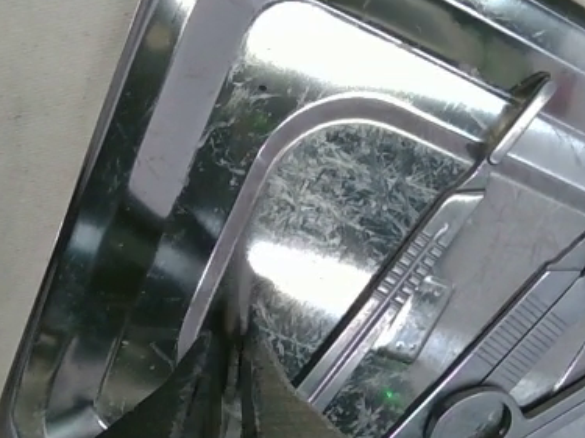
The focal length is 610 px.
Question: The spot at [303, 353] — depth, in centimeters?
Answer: Estimated at 15.8 cm.

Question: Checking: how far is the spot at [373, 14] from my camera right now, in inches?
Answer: About 5.3 in from the camera.

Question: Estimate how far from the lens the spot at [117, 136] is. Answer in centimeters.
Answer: Close to 12.9 cm.

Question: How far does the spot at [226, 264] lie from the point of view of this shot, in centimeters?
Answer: 14.6 cm or so.

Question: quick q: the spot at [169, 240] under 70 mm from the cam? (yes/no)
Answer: No.

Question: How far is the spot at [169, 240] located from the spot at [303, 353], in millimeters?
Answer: Looks like 47 mm.

